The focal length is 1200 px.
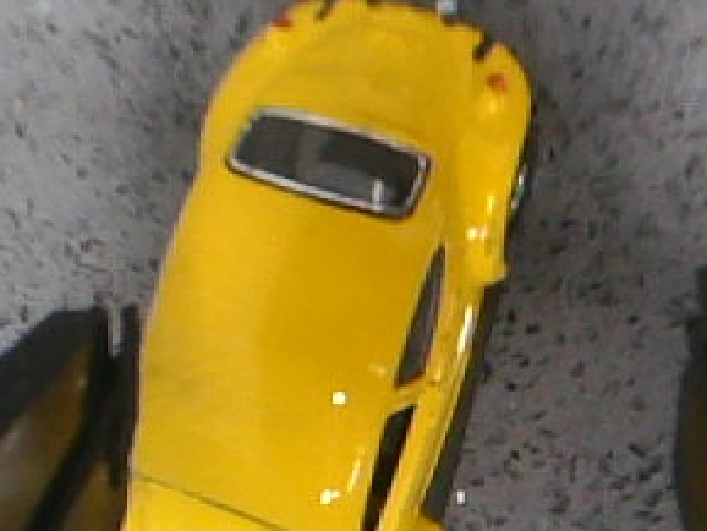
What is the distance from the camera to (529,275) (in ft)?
0.60

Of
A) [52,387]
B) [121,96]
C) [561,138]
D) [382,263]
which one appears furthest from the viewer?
[121,96]

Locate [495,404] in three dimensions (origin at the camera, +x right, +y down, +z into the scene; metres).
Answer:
(0.022, 0.021, 0.190)

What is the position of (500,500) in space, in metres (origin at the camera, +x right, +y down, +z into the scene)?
(0.023, 0.036, 0.193)

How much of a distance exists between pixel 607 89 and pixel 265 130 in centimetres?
5.2

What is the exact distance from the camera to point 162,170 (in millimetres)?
202

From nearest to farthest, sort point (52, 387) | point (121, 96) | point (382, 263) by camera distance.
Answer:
point (52, 387), point (382, 263), point (121, 96)

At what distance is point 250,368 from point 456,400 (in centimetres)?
3.3

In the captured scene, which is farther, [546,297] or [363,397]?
[546,297]

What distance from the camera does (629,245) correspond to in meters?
0.18

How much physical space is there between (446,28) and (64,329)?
8.0 cm

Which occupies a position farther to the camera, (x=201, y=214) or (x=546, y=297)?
(x=546, y=297)

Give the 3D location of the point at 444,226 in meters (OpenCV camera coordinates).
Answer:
(0.012, -0.005, 0.155)

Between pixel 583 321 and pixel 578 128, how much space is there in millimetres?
29

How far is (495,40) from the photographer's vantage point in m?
0.18

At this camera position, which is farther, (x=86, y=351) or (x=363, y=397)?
(x=363, y=397)

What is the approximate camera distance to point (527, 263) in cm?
18.4

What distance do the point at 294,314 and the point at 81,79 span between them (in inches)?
2.86

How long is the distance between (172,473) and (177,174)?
0.06 meters

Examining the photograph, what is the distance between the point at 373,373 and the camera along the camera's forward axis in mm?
154

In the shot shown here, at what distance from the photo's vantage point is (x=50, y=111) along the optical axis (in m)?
0.21

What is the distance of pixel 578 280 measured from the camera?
0.18 meters

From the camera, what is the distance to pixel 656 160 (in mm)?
175
